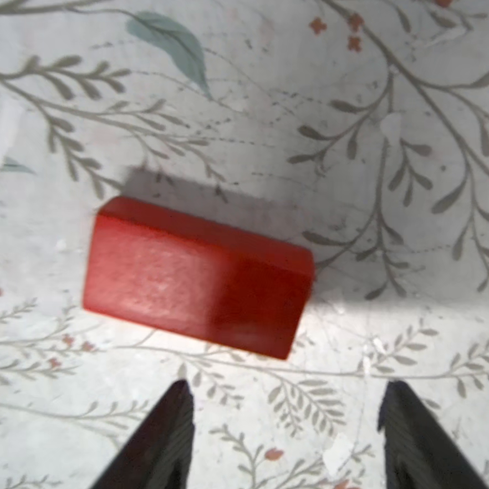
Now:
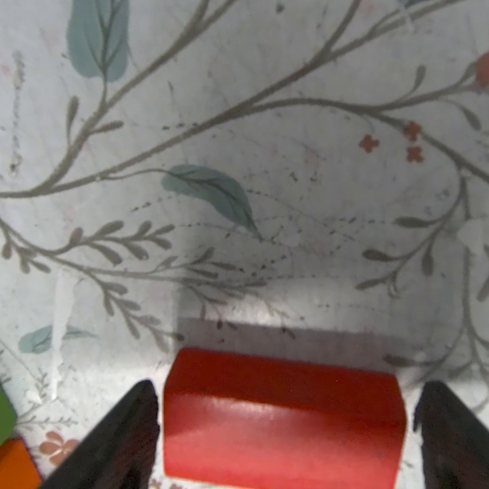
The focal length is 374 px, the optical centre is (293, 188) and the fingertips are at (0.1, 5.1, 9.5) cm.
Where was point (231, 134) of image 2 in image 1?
out of view
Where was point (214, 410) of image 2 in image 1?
[139, 247]
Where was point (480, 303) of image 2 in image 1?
[391, 192]
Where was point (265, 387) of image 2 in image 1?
[191, 232]
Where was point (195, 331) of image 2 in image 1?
[134, 181]
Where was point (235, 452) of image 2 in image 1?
[153, 290]
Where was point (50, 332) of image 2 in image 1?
out of view
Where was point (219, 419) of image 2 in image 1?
[143, 255]
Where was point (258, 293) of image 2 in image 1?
[199, 152]
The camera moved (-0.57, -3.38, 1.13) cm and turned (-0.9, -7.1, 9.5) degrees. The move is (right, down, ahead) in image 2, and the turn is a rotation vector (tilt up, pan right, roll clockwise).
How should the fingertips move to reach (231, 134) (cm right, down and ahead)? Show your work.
Same point in image 1: out of view, so can't triangulate
Depth by eye ≈ 8.8 cm
Right of the camera = (x − centre x) × depth ÷ focal length = (231 − 293) × 8.8 ÷ 374 = -1.5 cm
Down from the camera = (y − centre y) × depth ÷ focal length = (134 − 188) × 8.8 ÷ 374 = -1.3 cm
From the fingertips = (right, down, depth) − fingertips = (-1.5, -1.3, 8.8) − (0.1, 5.1, 9.5) = (-1.6, -6.4, -0.7) cm
Between the fingers? no
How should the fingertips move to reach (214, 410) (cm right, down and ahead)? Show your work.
Same point in image 1: (139, 247)
Lens distortion: small
With the camera's turn undone = (139, 247) rotated by (0.9, 7.1, -9.5) degrees = (202, 259)
Disparity in y = 259 − 410 = -151 px
Pixels from centre = 259 − 188 = 71 px
Depth = (focal length × move down − pixels from centre × move ahead) ÷ disparity = (374 × (-3.38) − 71 × 1.13) ÷ (-151) = (-1264.12 − 80.23) ÷ (-151) = -1344.35 ÷ (-151) = 8.9 cm
Right of the camera ≈ -1.9 cm
Down from the camera ≈ 4.9 cm
From the fingertips = (right, down, depth) − fingertips = (-1.9, 4.9, 8.9) − (0.1, 5.1, 9.5) = (-2.0, -0.2, -0.6) cm
Between the fingers? yes
